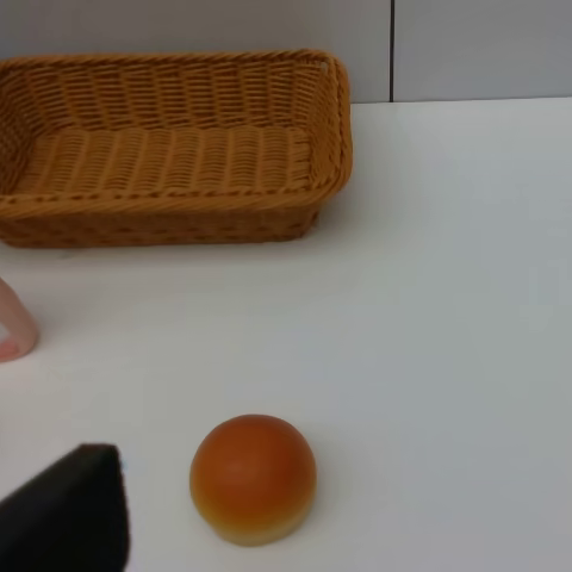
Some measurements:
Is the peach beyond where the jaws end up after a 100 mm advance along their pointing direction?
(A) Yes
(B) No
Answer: (A)
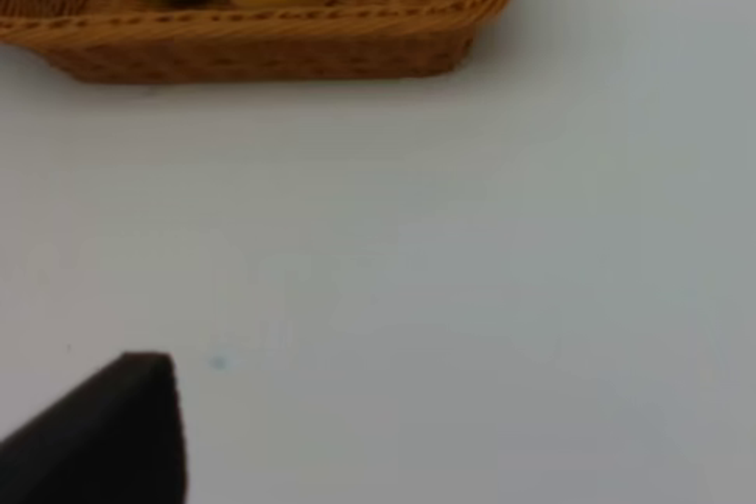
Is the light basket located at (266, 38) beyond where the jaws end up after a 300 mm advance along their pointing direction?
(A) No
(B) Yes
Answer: (B)
